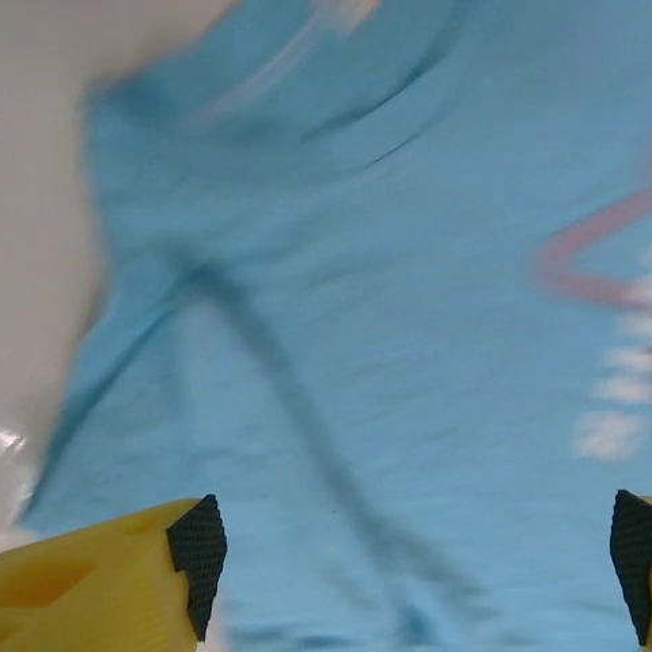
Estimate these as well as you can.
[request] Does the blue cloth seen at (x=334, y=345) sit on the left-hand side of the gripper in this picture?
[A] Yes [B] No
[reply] A
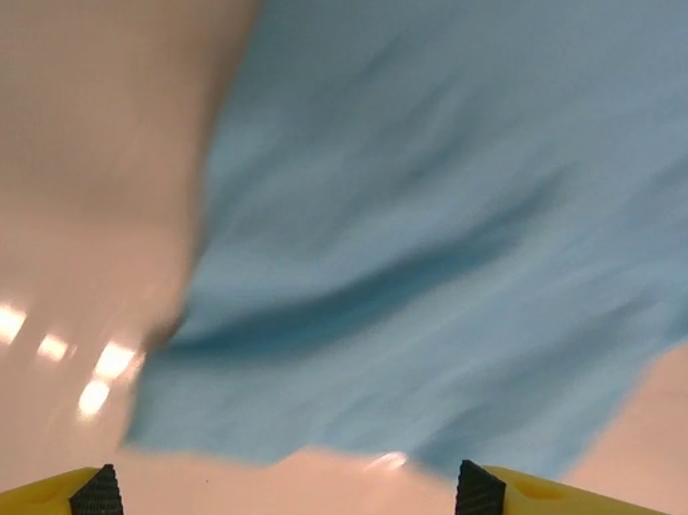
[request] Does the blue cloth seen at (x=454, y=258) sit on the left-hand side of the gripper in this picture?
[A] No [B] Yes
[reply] A
